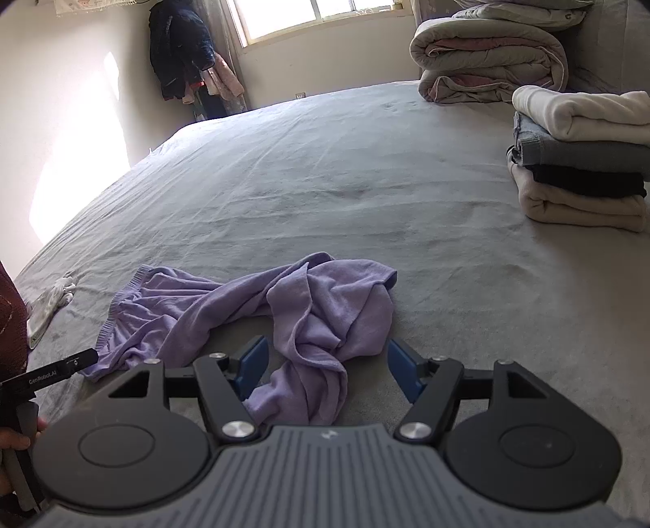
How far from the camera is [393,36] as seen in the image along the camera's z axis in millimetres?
1762

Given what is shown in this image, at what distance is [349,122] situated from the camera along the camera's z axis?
2.544ft

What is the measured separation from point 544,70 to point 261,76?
7.594 feet

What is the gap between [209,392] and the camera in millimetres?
73

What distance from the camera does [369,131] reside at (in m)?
0.667

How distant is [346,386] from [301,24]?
269.5 cm

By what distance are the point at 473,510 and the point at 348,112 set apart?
100.1 cm

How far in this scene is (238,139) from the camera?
96.7cm

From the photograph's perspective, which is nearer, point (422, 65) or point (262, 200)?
point (262, 200)

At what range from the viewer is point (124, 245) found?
0.549 m

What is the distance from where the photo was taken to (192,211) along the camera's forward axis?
1.861 feet

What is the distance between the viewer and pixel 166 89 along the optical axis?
193.6 centimetres

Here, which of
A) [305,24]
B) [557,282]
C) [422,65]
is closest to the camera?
[557,282]

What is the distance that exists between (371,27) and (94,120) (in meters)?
2.174

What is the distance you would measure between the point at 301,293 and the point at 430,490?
0.210 metres

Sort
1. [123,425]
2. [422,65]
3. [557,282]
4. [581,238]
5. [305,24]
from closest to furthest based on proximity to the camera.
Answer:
[123,425] < [557,282] < [581,238] < [422,65] < [305,24]

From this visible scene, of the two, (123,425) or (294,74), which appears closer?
(123,425)

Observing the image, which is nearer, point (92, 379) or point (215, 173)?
point (92, 379)

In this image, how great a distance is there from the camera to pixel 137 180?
1015 mm

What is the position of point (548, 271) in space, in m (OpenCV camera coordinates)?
(0.224, 0.002, 0.245)

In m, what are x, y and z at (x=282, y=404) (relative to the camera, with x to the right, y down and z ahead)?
(-0.032, 0.096, 0.199)

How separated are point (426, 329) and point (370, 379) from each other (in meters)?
0.065

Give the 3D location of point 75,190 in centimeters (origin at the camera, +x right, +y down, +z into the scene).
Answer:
(-166.3, -52.4, 143.3)
